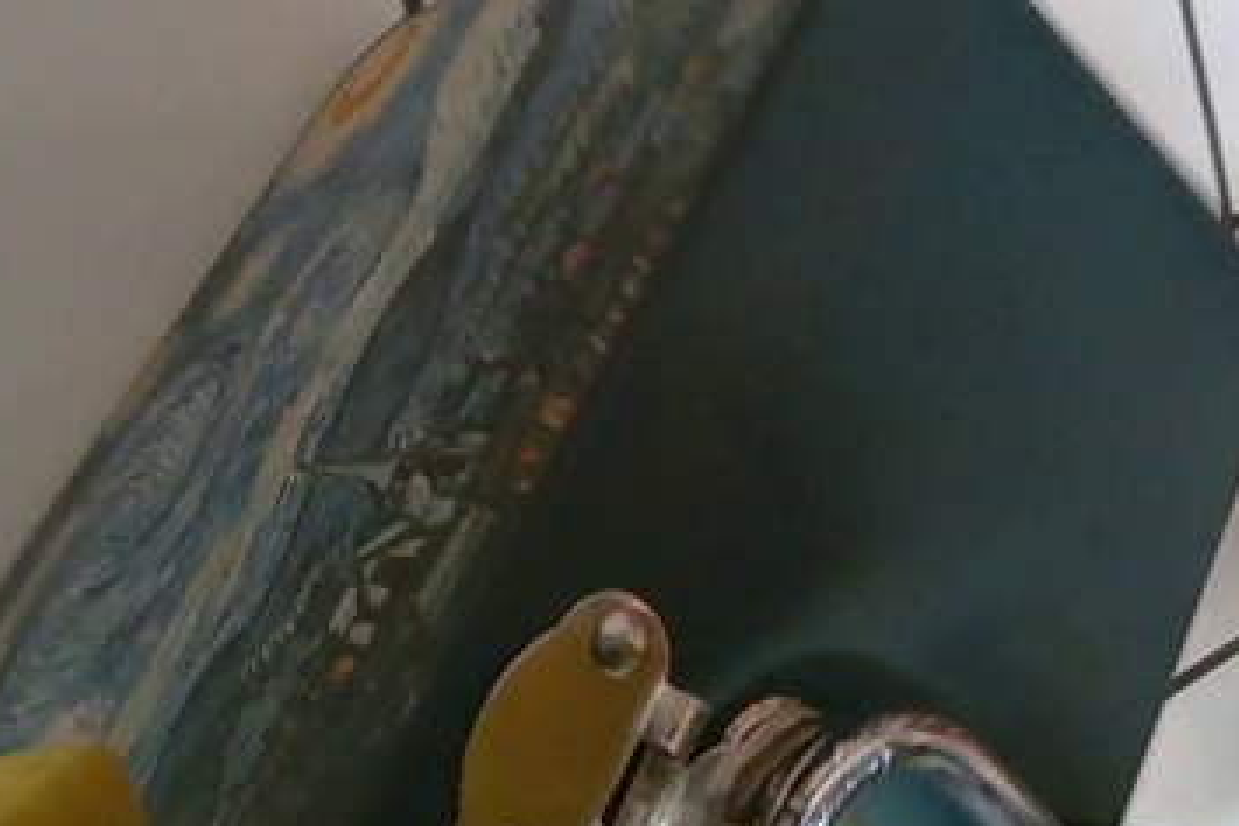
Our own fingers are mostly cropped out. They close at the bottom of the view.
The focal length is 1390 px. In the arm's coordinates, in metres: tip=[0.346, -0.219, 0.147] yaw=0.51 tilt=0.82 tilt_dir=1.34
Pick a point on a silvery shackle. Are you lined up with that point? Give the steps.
Silvery shackle: at (925, 740)
Where the gripper would land if lowered vertically: (696, 798)
Offset right in the image ≈ 0.020 m
Offset up in the image ≈ 0.003 m
Image right, in the arm's axes = (cos(yaw), sin(yaw)) = (cos(0.51), sin(0.51)) = (0.873, 0.488)
Image up, in the arm's axes = (-sin(yaw), cos(yaw)) = (-0.488, 0.873)
Move = offset right * image right + offset up * image up = 0.020 * (0.873, 0.488) + 0.003 * (-0.488, 0.873) = (0.016, 0.012) m
Goal = tip + move = (0.346, -0.219) + (0.016, 0.012) = (0.362, -0.207) m
Distance to move = sqrt(0.016^2 + 0.012^2) = 0.02000 m
Lined up (within 0.02 m)? 0.02000 >= 0.02, so no
